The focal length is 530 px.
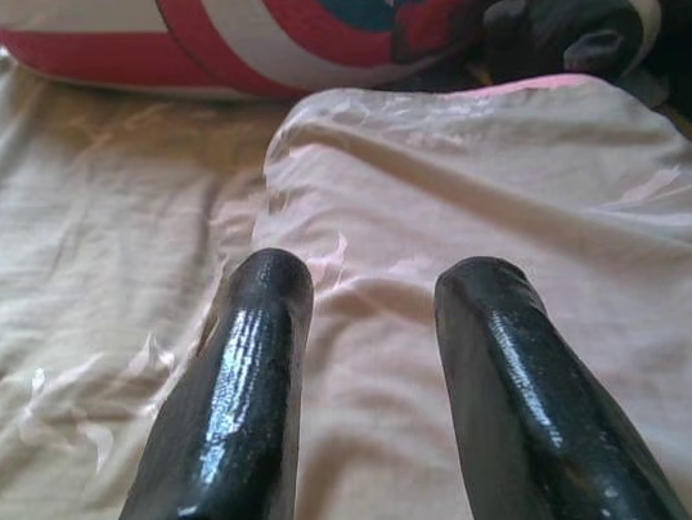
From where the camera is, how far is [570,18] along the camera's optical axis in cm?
54.7

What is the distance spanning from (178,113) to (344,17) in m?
0.232

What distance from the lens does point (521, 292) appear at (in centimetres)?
8.6

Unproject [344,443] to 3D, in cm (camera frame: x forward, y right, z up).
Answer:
(24.4, -0.1, -8.7)

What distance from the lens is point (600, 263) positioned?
328 millimetres

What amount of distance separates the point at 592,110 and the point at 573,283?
22.1cm

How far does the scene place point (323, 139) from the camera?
0.453 metres

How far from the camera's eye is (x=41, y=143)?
0.572 metres

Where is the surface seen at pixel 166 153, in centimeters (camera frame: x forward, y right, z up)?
(57.9, -20.2, 12.0)

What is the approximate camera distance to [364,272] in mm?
324

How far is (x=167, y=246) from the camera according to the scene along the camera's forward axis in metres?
0.481

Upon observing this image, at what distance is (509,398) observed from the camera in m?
0.066

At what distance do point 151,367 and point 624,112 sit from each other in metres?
0.450

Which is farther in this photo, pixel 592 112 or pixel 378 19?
pixel 378 19

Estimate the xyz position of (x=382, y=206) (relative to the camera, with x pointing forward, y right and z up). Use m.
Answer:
(0.382, 0.028, 0.039)

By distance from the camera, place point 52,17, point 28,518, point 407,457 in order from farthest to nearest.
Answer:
point 52,17 > point 28,518 > point 407,457

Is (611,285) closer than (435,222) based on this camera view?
Yes

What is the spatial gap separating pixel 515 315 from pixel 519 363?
0.42 inches

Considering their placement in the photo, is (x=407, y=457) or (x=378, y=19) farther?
(x=378, y=19)

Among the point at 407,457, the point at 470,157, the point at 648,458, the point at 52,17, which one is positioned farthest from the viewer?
the point at 52,17

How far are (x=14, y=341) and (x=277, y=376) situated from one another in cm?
40.7

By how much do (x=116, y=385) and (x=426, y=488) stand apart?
0.245m

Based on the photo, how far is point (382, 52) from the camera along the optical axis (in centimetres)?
59.5
